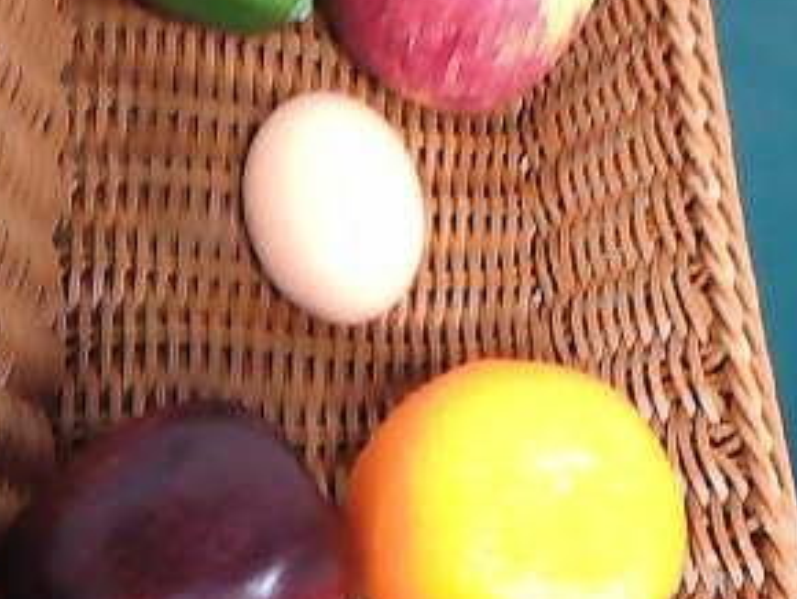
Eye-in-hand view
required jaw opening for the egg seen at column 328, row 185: 1.7 in.
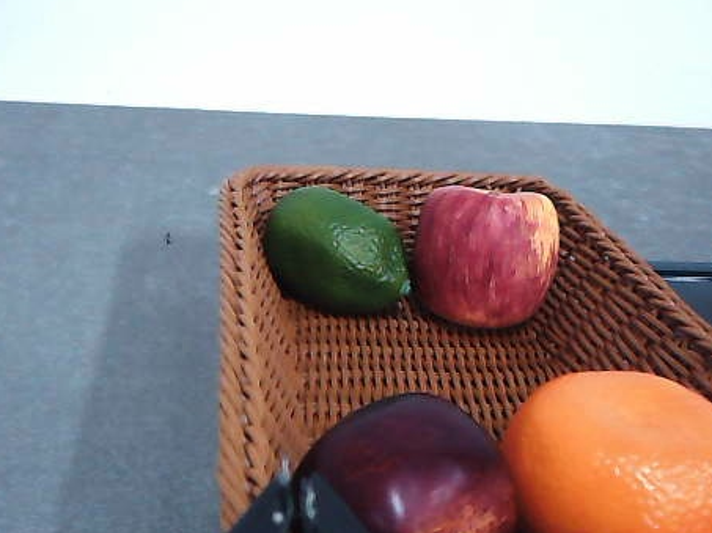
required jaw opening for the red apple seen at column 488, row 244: 2.6 in.
